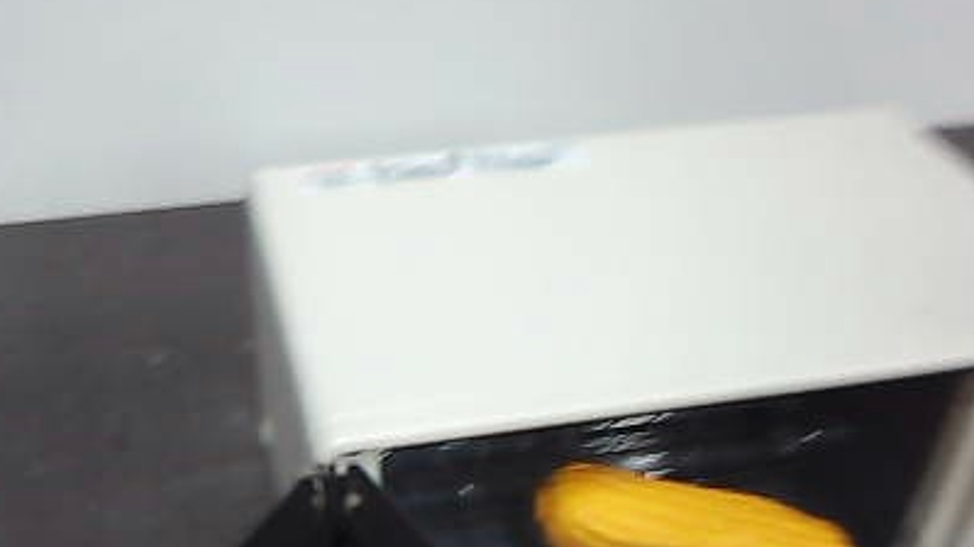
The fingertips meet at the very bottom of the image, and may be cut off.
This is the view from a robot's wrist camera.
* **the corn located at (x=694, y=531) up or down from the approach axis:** Down
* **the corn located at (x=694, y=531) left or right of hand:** Right
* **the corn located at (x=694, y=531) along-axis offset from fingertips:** 30 cm
